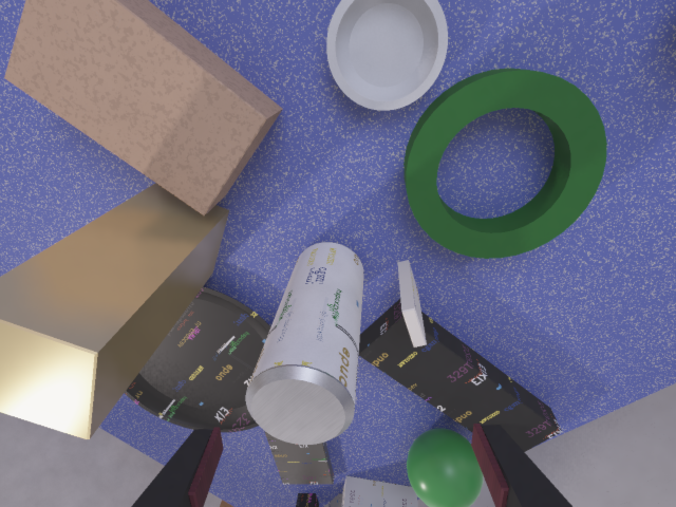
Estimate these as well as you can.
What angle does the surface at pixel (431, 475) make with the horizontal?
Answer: 51 degrees.
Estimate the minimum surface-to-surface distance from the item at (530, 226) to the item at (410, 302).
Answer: 0.030 m.
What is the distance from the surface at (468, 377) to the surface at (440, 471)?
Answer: 0.086 m.
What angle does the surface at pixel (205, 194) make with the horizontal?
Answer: 0 degrees.
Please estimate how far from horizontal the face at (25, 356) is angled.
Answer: 0 degrees.
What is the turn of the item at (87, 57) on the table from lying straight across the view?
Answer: 38 degrees.
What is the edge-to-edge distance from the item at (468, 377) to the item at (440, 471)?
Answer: 0.012 m.
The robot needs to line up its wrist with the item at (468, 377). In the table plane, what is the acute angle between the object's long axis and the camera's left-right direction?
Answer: 38 degrees.
